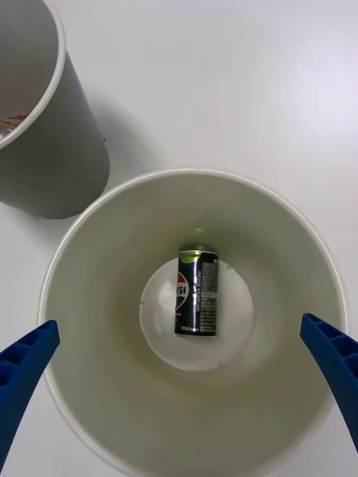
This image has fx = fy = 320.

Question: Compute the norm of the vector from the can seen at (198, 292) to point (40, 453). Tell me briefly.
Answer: Straight line: 29.3 cm.

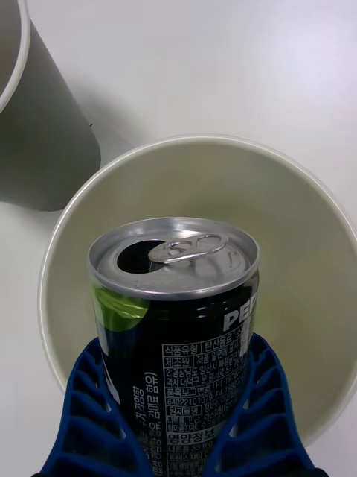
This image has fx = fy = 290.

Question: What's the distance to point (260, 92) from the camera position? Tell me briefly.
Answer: Around 42.4 cm.

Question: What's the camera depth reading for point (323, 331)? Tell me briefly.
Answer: Approximately 20.5 cm.

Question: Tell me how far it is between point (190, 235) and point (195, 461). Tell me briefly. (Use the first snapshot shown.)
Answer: Looks like 21.4 cm.

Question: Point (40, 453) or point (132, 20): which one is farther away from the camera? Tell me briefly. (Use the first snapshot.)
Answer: Point (132, 20) is the farther one.

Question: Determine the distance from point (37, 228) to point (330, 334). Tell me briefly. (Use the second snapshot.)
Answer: The distance is about 40.1 cm.

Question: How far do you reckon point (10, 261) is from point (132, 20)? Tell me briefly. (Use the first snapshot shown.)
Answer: They're about 44.6 cm apart.

